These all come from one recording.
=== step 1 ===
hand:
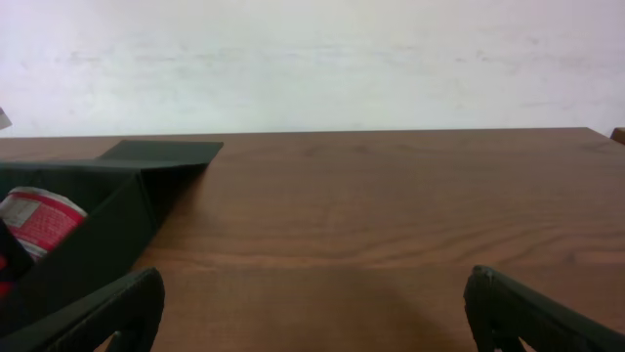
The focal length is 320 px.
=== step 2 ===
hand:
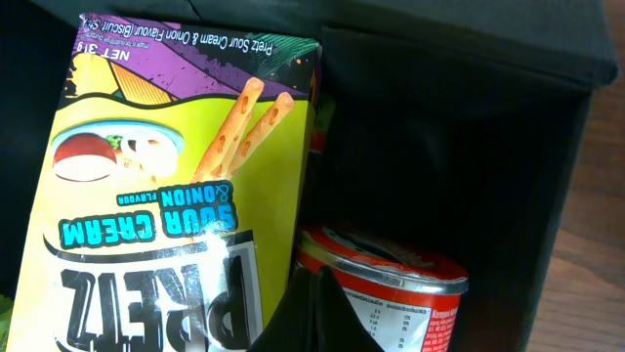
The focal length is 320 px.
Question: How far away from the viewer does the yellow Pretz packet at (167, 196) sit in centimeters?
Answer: 10.2 centimetres

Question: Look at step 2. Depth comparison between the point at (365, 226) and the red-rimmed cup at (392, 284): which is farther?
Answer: The point at (365, 226)

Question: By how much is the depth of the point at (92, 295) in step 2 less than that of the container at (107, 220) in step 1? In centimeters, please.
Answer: 19.0 centimetres

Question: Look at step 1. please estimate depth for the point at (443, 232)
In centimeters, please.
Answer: 36.4 centimetres

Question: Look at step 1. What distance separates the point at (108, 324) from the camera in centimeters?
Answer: 7.4 centimetres

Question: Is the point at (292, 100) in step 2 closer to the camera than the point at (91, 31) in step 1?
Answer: Yes

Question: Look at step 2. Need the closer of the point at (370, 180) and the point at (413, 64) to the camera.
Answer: The point at (413, 64)

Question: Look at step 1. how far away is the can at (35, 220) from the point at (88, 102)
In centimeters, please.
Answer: 42.8 centimetres

